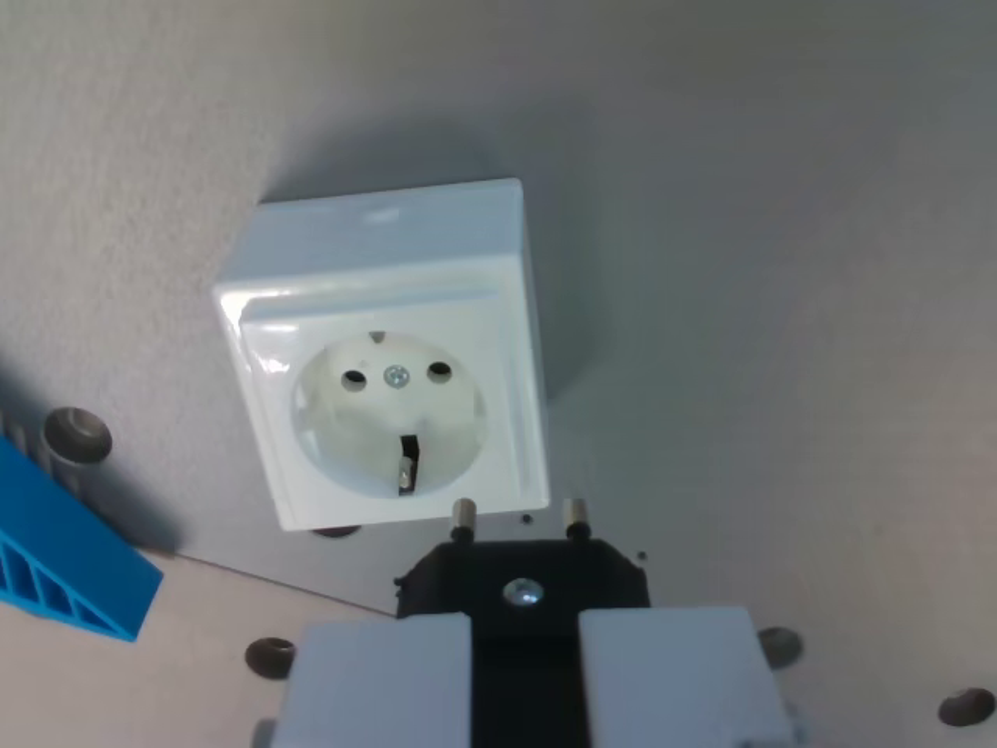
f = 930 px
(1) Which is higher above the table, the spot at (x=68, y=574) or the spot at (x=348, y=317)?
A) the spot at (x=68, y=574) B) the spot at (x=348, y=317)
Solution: B)
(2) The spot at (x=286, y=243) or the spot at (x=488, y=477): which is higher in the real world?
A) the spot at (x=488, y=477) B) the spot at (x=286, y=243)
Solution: A)
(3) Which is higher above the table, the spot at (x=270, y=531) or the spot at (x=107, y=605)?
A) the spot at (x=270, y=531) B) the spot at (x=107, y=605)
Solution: B)
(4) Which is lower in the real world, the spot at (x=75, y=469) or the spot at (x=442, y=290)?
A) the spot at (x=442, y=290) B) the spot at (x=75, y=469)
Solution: B)
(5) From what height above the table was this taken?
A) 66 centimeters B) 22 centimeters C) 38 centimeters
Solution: B)
